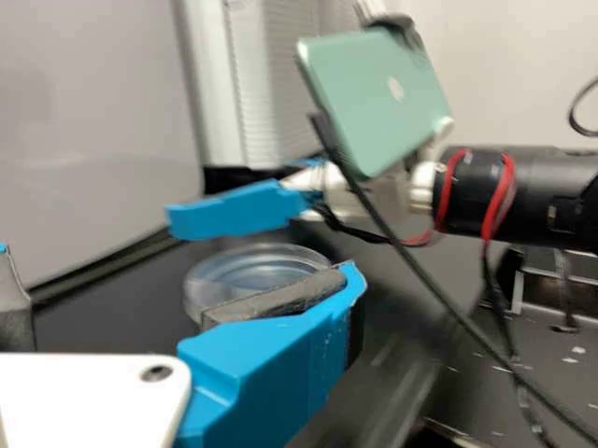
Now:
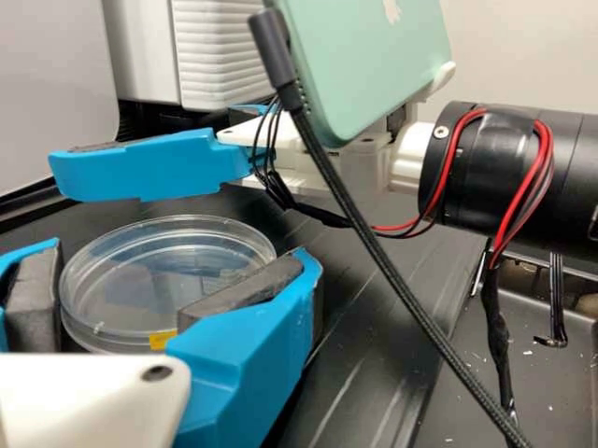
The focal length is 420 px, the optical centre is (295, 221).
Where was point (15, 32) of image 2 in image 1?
[133, 127]
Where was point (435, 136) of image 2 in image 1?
[438, 171]
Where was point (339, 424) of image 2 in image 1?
[386, 367]
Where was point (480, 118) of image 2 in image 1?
[466, 156]
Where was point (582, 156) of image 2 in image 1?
[538, 174]
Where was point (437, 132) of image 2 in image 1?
[440, 168]
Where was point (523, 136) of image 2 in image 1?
[493, 165]
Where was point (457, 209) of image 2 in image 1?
[457, 221]
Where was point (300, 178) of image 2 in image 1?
[347, 210]
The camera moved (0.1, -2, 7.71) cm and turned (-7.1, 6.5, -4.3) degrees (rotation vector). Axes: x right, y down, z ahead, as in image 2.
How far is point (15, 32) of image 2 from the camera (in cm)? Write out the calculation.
Same point in image 1: (133, 127)
Lens distortion: small
With the camera's turn undone = (133, 127) rotated by (7.1, -6.5, 4.3) degrees = (78, 49)
Shift in x = 78 - 15 = 63 px
Pixels from centre = 78 - 295 = -217 px
Depth = (focal length × move right - pixels from centre × move ahead) / shift = (420 × 0.1 - (-217) × 7.71) / 63 = (42 - (-1673.07)) / 63 = 1715.07 / 63 = 27.2 cm
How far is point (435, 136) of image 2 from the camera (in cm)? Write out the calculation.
Same point in image 1: (438, 171)
Lens distortion: small
With the camera's turn undone = (438, 171) rotated by (7.1, -6.5, 4.3) degrees = (394, 129)
Shift in x = 394 - 435 = -41 px
Pixels from centre = 394 - 295 = 99 px
Depth = (focal length × move right - pixels from centre × move ahead) / shift = (420 × 0.1 - 99 × 7.71) / (-41) = (42 - 763.29) / (-41) = -721.29 / (-41) = 17.6 cm
